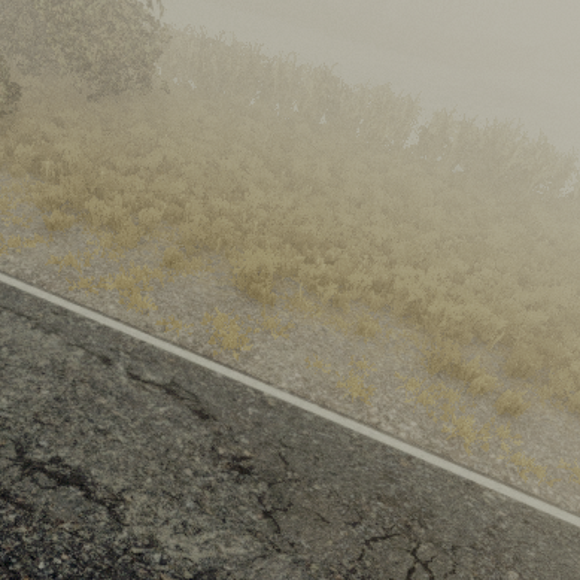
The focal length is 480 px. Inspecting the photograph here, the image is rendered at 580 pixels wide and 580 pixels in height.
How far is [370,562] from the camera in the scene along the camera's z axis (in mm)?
4423

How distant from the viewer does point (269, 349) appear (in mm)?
7301

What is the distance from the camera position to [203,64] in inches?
739

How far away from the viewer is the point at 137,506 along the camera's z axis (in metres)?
4.37

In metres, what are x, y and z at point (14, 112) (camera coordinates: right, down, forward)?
(-7.05, -4.41, 12.63)

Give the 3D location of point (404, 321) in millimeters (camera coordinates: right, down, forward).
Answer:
(2078, 628, 8845)

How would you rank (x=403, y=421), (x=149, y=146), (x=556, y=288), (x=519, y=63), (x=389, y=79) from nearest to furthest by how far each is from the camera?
(x=403, y=421) < (x=556, y=288) < (x=149, y=146) < (x=389, y=79) < (x=519, y=63)

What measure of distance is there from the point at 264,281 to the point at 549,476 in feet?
17.0

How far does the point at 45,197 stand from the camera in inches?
371

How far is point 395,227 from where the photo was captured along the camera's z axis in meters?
11.6

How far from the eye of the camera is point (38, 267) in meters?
7.78

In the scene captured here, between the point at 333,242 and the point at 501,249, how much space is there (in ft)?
15.3

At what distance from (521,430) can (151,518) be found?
546cm

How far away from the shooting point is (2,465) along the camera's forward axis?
440 cm

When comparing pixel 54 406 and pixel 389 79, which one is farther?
pixel 389 79

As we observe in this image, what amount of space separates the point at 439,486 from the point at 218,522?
8.95 ft

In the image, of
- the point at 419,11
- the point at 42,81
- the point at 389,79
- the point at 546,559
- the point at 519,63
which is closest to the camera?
the point at 546,559

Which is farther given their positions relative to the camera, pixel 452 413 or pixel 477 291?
pixel 477 291

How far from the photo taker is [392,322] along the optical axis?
8710 mm

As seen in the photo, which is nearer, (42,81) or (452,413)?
(452,413)
